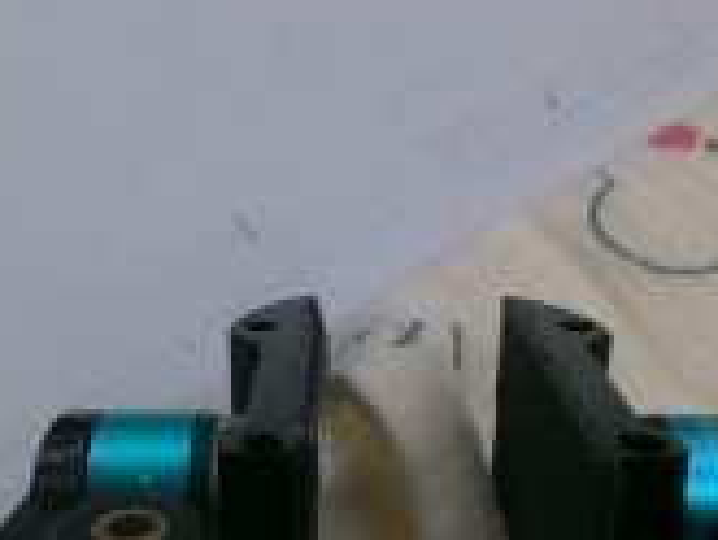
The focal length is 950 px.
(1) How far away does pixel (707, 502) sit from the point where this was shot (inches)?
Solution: 3.0
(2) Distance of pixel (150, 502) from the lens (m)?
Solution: 0.071
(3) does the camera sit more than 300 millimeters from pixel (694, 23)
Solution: No.
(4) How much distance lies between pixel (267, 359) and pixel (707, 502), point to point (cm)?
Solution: 3.9
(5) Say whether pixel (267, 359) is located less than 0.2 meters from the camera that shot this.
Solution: Yes.
